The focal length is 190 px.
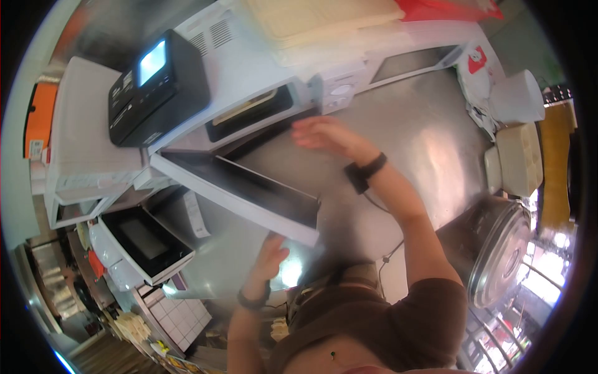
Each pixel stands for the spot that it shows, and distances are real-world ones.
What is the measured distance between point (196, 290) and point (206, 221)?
32.8 centimetres

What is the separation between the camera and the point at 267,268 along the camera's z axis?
1.024 feet

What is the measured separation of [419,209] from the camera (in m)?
0.297

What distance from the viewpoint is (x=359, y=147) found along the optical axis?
1.174ft

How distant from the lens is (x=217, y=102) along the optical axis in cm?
28.9

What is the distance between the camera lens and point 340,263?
1.750 ft

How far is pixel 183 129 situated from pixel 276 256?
0.280 m

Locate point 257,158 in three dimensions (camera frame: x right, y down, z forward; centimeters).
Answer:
(-10.0, -5.6, 57.1)

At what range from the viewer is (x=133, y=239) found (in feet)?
1.515

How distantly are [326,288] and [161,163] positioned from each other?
47.0cm

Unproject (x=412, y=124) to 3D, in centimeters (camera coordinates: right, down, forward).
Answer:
(36.4, -15.8, 47.7)

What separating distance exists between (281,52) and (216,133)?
0.329m

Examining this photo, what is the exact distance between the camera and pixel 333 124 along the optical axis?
0.363 meters

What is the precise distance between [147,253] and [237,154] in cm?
43.8

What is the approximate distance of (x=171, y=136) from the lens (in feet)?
0.985

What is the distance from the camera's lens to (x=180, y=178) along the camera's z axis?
309 mm

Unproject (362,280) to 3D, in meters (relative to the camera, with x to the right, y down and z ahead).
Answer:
(0.184, 0.269, 0.419)
